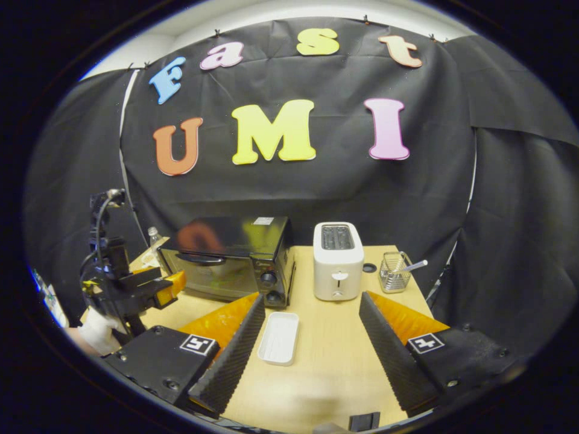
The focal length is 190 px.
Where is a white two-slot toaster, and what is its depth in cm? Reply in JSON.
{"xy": [337, 260], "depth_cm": 42.2}
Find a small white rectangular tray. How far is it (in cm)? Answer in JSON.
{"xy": [278, 338], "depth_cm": 35.0}
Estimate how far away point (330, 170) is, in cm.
75.0
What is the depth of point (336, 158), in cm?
72.9
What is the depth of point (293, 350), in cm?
30.9
